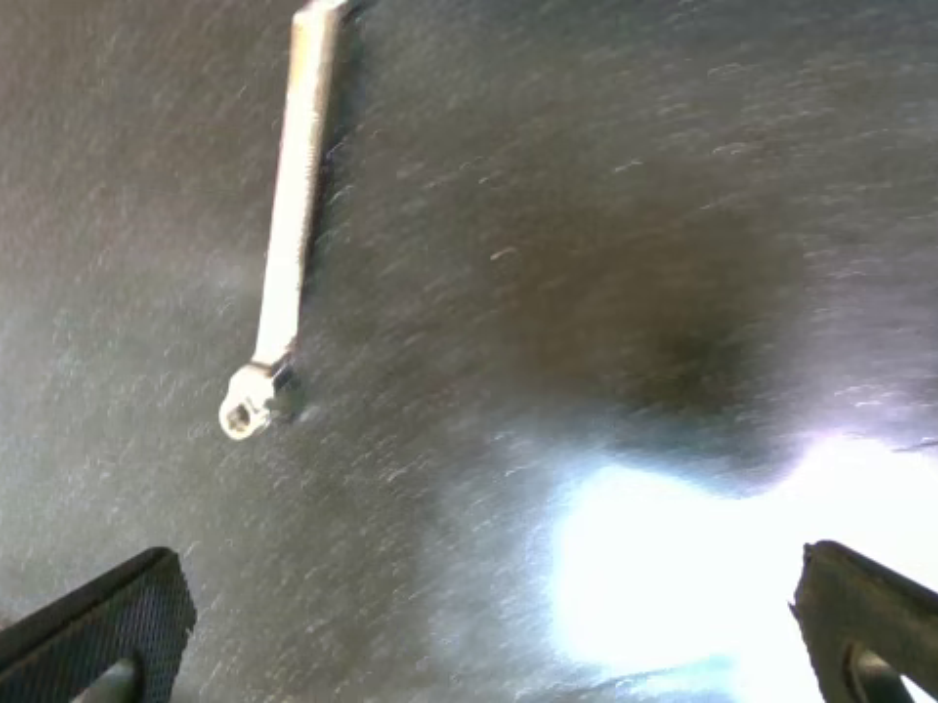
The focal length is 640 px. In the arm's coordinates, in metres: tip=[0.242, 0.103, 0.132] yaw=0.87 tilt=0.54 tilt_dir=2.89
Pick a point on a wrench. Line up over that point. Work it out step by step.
Wrench: at (290, 217)
Where the gripper would land: (593, 464)
Offset right in the image ~ -0.117 m
Offset up in the image ~ 0.091 m
Image right, in the arm's axes = (cos(yaw), sin(yaw)) = (cos(0.87), sin(0.87)) = (0.645, 0.764)
Image up, in the arm's axes = (-sin(yaw), cos(yaw)) = (-0.764, 0.645)
Move = offset right * image right + offset up * image up = -0.117 * (0.645, 0.764) + 0.091 * (-0.764, 0.645) = (-0.145, -0.031) m
New position = tip + move = (0.242, 0.103) + (-0.145, -0.031) = (0.097, 0.072) m
Distance to move = sqrt((-0.145)**2 + (-0.031)**2) = 0.148 m
Lined up to begin with (within 0.02 m)? 0.148 >= 0.02, so no
